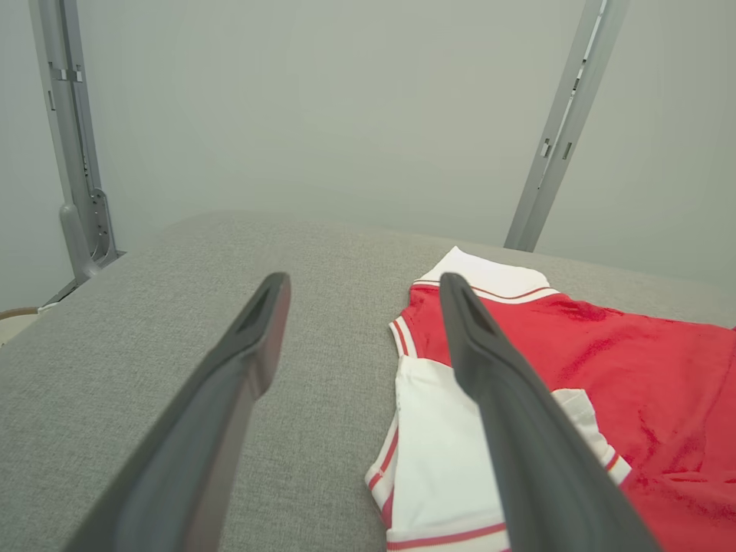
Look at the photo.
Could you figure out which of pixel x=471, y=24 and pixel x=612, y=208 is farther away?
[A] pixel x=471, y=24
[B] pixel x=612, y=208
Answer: B
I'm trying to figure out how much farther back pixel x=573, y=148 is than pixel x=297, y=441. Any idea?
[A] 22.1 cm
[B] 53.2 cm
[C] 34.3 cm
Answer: B
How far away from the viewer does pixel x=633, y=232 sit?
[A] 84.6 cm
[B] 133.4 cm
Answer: A
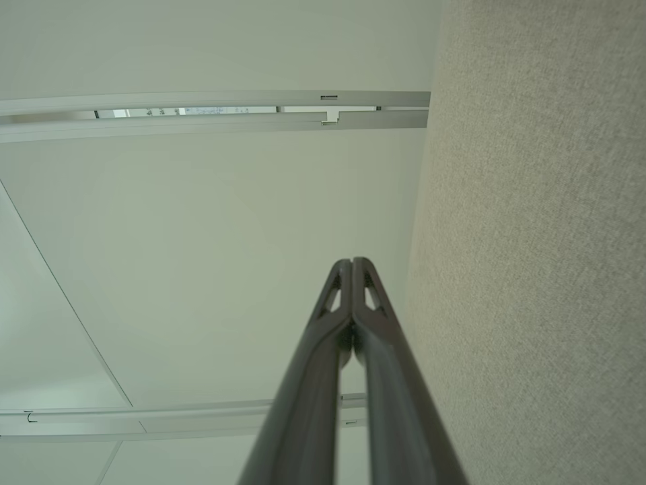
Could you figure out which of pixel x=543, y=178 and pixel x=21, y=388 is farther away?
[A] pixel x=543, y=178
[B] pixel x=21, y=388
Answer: B
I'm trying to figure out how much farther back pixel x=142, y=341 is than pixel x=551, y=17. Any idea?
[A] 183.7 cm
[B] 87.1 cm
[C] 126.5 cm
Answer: B
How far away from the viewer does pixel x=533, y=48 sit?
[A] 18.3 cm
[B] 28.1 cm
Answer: A
